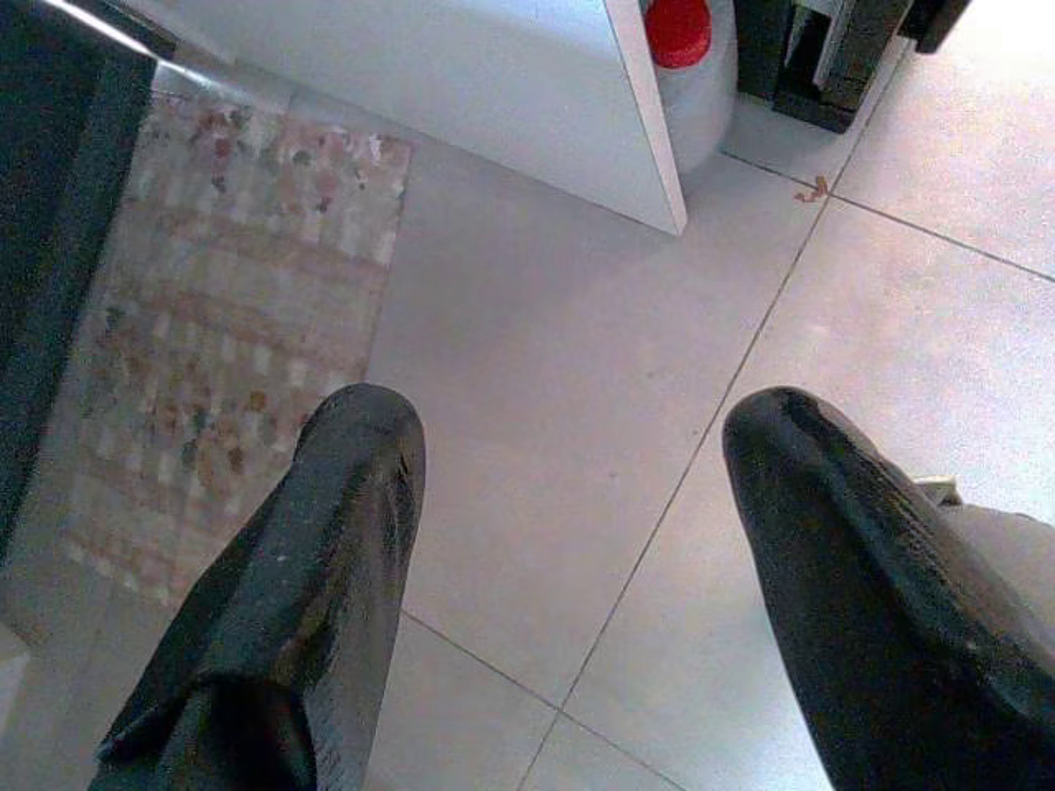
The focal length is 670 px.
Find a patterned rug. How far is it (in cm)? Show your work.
Pixel: (233, 305)
Opposite edges: (147, 594), (292, 118)
Size in the image = √((292 − 147)² + (594 − 118)²) = 498 px
Actual size ≈ 61.7 cm
Distance = focal length × actual size / size in the image = 670 × 61.7 / 498 = 83.0 cm
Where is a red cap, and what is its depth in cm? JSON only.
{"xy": [676, 23], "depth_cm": 39.3}
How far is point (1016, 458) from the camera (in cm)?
55.1
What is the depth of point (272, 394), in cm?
77.8
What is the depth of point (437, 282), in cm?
70.9
